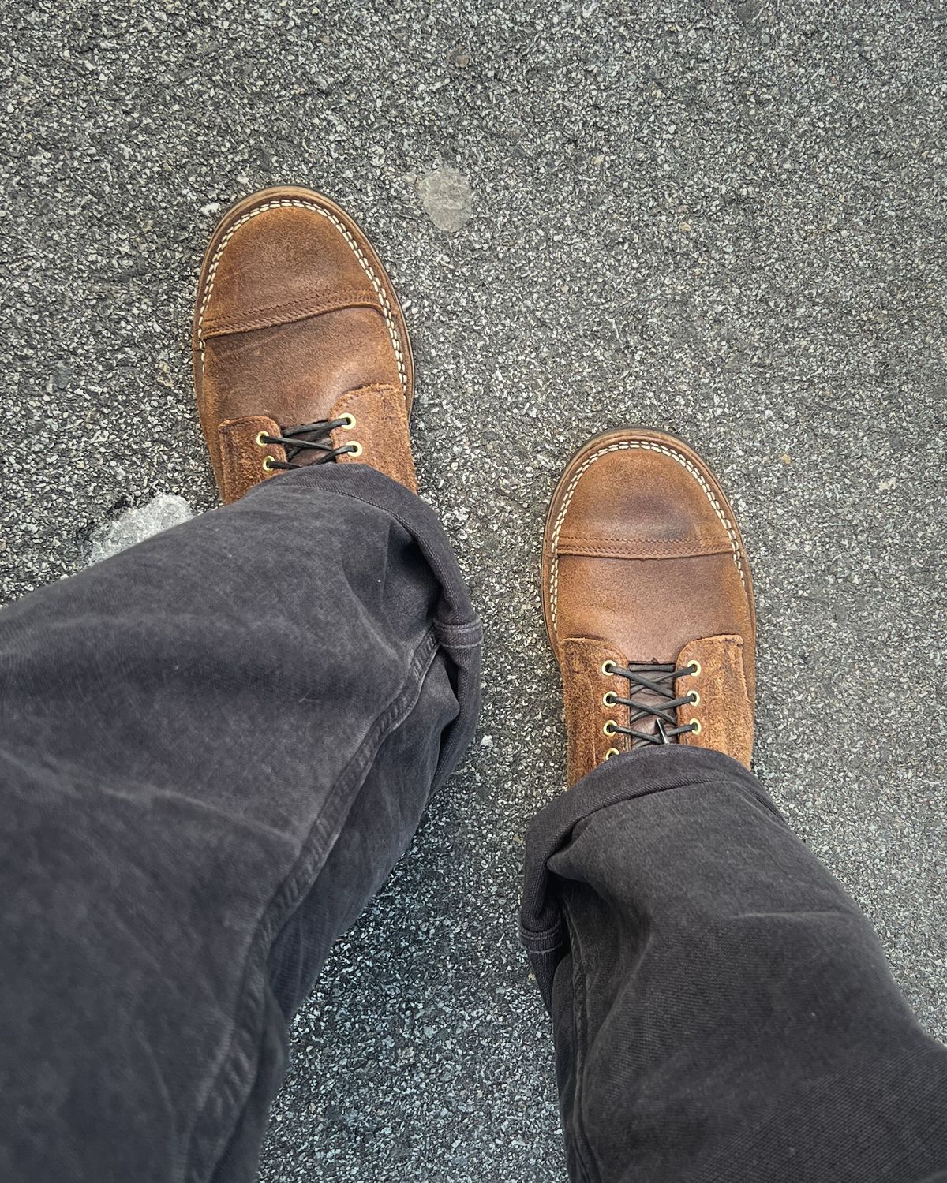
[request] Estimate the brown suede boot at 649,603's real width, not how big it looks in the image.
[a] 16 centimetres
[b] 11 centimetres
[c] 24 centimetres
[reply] b
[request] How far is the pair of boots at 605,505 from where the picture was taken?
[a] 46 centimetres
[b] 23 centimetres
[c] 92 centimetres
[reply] a
